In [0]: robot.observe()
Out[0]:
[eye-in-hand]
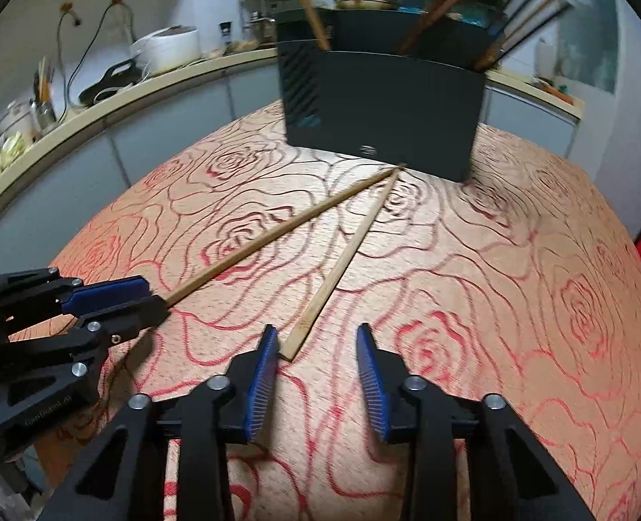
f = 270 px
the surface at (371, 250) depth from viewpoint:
174 mm.
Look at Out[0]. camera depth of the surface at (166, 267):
168 mm.
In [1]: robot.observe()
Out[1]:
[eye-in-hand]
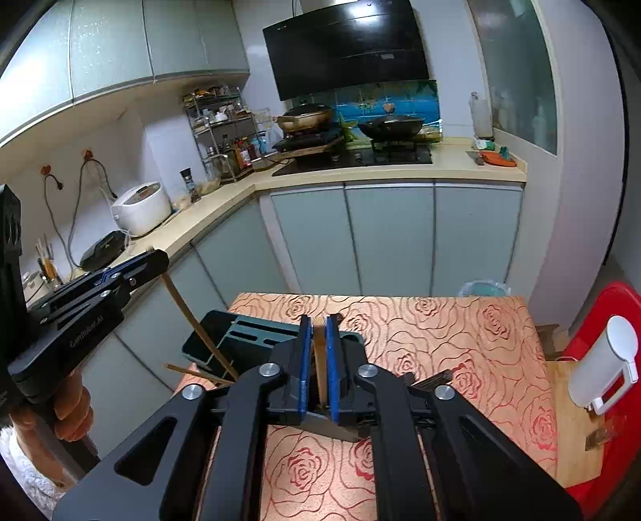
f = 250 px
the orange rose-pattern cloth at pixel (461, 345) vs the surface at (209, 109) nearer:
The orange rose-pattern cloth at pixel (461, 345).
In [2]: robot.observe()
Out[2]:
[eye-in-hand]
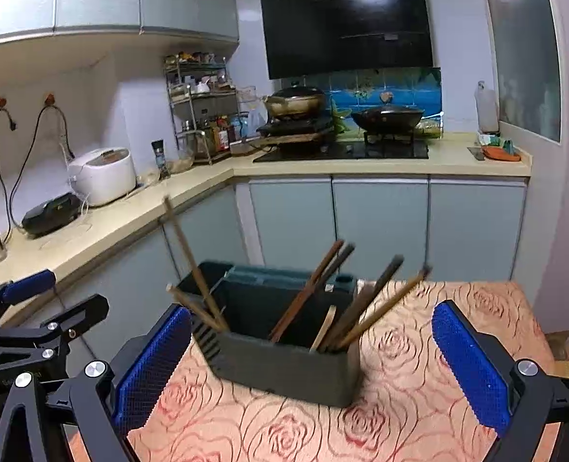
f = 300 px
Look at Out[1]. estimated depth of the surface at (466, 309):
403 mm.
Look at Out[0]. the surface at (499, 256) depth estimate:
168 mm.
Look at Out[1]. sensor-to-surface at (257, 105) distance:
1376 mm.
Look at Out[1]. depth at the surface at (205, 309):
892 mm.
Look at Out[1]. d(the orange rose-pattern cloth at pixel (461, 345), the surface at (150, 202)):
1189 mm.
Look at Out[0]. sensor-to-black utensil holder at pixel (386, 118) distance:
229 mm.
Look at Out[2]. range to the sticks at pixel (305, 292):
289 mm.
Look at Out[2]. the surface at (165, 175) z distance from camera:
1301 mm.
